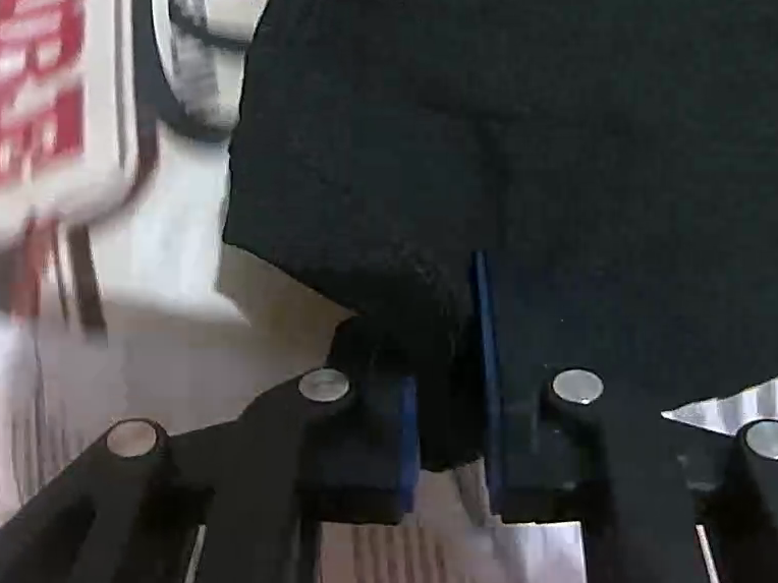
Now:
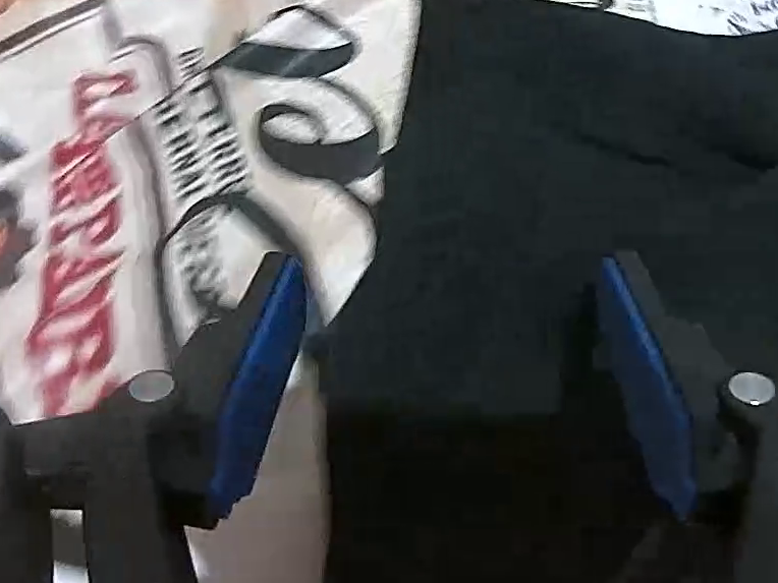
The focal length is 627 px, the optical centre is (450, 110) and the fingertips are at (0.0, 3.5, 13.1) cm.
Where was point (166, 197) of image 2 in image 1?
out of view
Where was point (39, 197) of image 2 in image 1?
out of view
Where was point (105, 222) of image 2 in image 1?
out of view
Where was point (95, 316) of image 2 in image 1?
[57, 27]
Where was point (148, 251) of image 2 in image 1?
out of view
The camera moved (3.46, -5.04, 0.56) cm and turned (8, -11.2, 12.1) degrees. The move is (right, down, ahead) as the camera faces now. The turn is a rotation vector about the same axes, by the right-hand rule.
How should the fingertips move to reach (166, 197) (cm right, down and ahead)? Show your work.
In image 1: out of view, so can't triangulate
Estimated depth ≈ 23.0 cm
Right of the camera ≈ -11.3 cm
Down from the camera ≈ 3.5 cm
From the fingertips = (right, down, depth) - fingertips = (-11.3, 3.5, 23.0) - (0.0, 3.5, 13.1) = (-11.3, 0.0, 9.9) cm
If I closed now, would that point be between the fingertips? no
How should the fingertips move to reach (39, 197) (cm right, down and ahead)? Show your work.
In image 1: out of view, so can't triangulate
Estimated depth ≈ 23.4 cm
Right of the camera ≈ -18.4 cm
Down from the camera ≈ 3.9 cm
From the fingertips = (right, down, depth) - fingertips = (-18.4, 3.9, 23.4) - (0.0, 3.5, 13.1) = (-18.4, 0.4, 10.3) cm
If I closed now, would that point be between the fingertips? no
